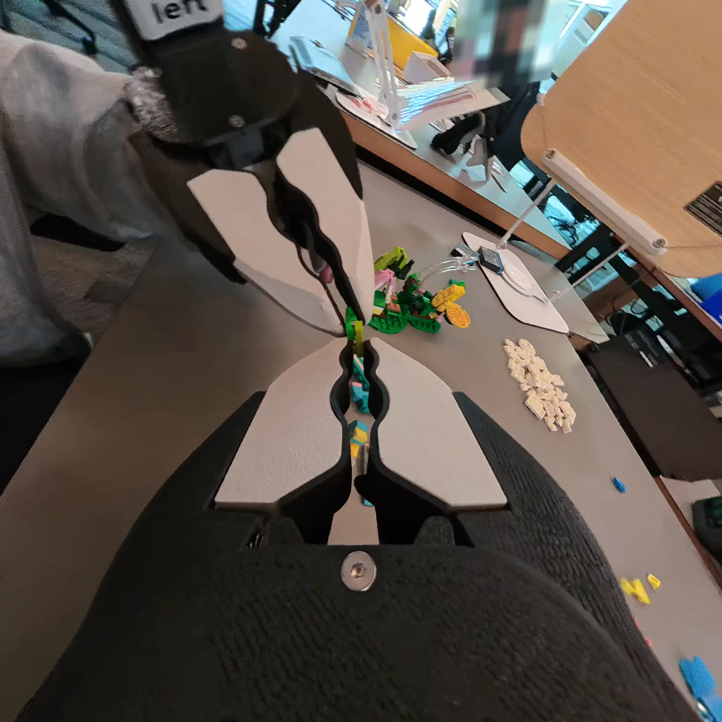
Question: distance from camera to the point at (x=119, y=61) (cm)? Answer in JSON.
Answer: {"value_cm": 176.0}

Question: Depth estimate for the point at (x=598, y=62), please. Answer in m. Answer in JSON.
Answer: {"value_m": 0.407}

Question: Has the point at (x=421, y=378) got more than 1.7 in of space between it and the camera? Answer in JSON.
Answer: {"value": true}

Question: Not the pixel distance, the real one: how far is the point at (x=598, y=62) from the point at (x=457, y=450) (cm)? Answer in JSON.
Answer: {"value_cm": 61.4}

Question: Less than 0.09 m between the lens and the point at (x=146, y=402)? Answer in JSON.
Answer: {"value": false}

